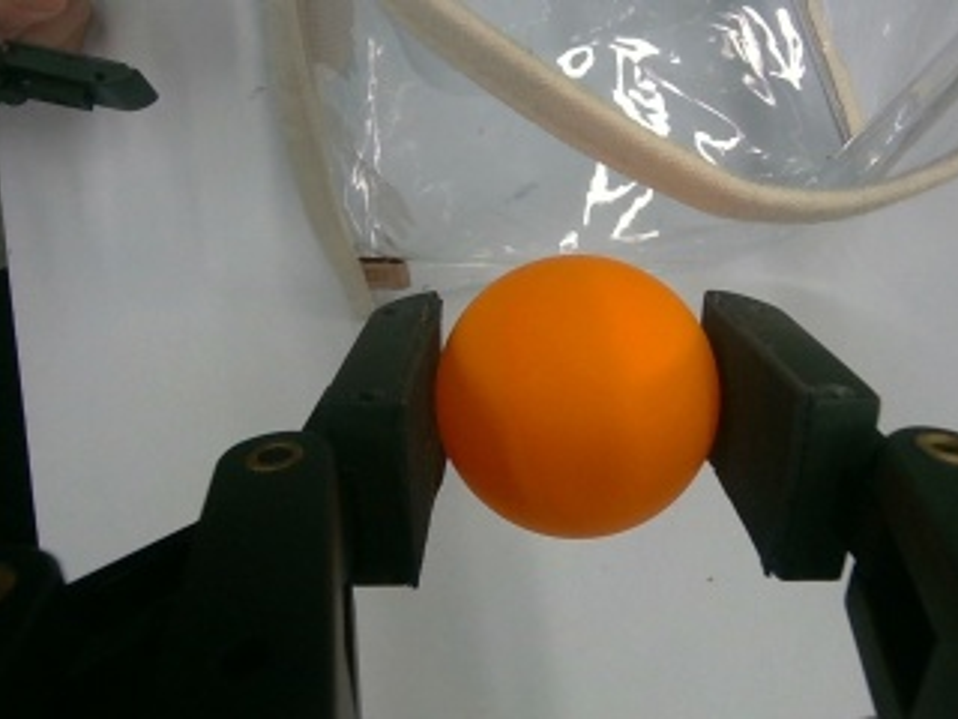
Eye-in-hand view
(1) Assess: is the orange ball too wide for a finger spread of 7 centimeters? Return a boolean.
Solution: False
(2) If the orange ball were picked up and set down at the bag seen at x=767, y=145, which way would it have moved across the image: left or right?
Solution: right
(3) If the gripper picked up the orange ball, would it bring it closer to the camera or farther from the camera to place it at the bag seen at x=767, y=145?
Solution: farther
